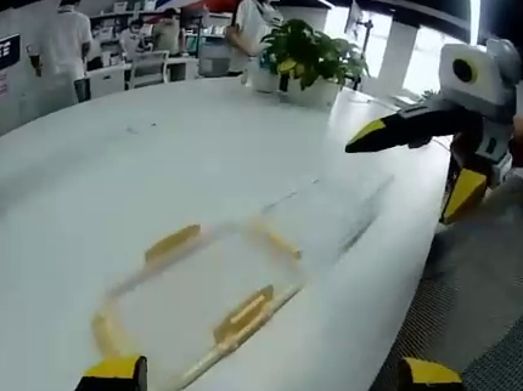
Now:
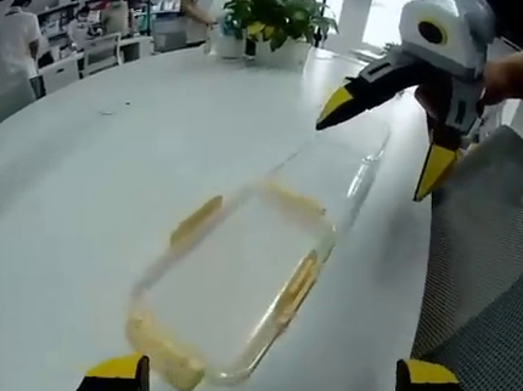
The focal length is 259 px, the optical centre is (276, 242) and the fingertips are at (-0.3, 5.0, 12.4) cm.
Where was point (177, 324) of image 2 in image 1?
[134, 331]
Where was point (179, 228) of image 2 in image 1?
[153, 248]
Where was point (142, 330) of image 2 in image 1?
[104, 329]
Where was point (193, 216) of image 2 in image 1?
[168, 239]
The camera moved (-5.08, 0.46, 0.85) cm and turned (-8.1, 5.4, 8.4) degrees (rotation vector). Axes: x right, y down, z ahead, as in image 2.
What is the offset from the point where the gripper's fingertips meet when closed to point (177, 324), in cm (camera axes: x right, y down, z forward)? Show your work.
In image 1: (134, 331)
Lens distortion: too large to triangulate
Depth ~ 17.0 cm
Right of the camera ~ -7.1 cm
Down from the camera ~ 5.9 cm
From the fingertips = (right, down, depth) - fingertips = (-7.1, 5.9, 17.0) - (-0.3, 5.0, 12.4) = (-6.8, 0.9, 4.6) cm
Between the fingers? no
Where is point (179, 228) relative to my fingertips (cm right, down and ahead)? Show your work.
In image 1: (153, 248)
Lens distortion: too large to triangulate
Depth ~ 18.4 cm
Right of the camera ~ -7.2 cm
Down from the camera ~ -1.0 cm
From the fingertips = (right, down, depth) - fingertips = (-7.2, -1.0, 18.4) - (-0.3, 5.0, 12.4) = (-6.9, -6.0, 6.0) cm
Between the fingers? no
